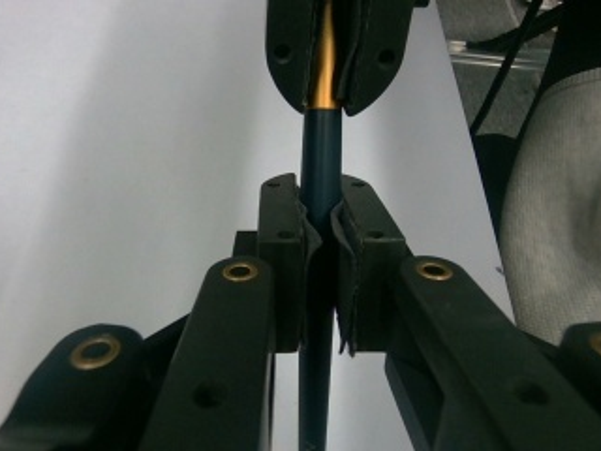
Is the point at (19, 299) farther from the camera than the dark blue barrel @ (320, 155), or is it the other way around?
Answer: the point at (19, 299)
Where along the depth axis is the point at (124, 171), counting from the camera? Use millimetres.
Answer: around 183 mm
Guess how far the point at (286, 337) is from the lens. Use millimetres.
Answer: around 73 mm
which is nearer, the point at (297, 326) or the point at (573, 410)
Answer: the point at (573, 410)
Give me the depth of the point at (215, 339). Use millimetres.
Answer: around 51 mm
